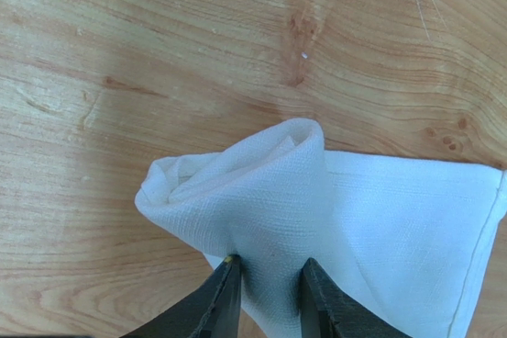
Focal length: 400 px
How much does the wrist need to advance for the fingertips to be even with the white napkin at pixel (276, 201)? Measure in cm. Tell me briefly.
1 cm.
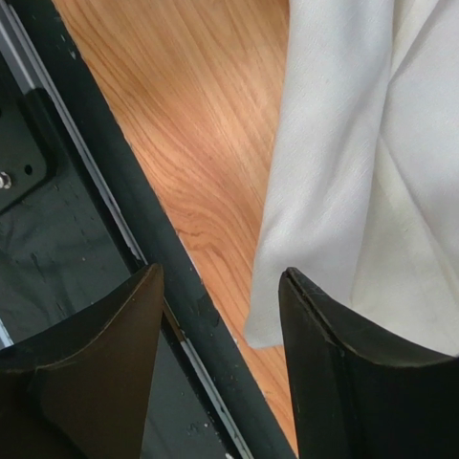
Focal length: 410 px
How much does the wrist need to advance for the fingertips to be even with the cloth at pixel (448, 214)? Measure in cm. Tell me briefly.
4 cm.
